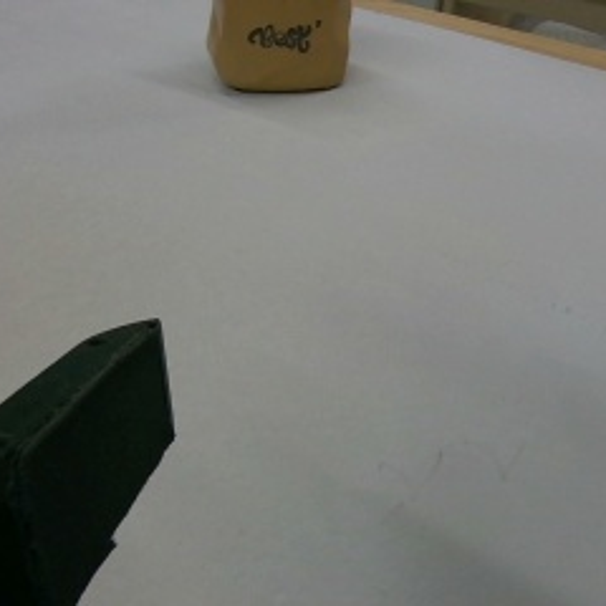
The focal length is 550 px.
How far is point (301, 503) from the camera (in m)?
0.144
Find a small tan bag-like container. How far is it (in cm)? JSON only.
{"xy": [273, 39], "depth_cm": 28.6}
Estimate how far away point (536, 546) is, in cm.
13.9
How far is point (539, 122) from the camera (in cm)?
30.2
